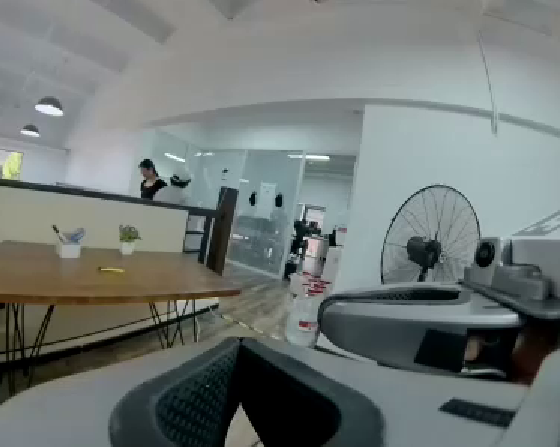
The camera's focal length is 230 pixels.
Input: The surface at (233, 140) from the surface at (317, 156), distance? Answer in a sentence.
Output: The distance separating the surface at (233, 140) and the surface at (317, 156) is roughly 1.68 m.
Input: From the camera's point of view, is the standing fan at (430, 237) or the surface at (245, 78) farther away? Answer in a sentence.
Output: Of the surface at (245, 78) and the standing fan at (430, 237), the one sitting further away is the surface at (245, 78).
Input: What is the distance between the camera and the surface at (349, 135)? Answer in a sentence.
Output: Seen from the camera, the surface at (349, 135) lies at a depth of 3.53 m.
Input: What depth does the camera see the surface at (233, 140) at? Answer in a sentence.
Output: The surface at (233, 140) lies at roughly 4.29 m from the camera.
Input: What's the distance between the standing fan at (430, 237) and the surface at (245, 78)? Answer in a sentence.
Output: The vector from the standing fan at (430, 237) to the surface at (245, 78) has a length of 2.25 m.
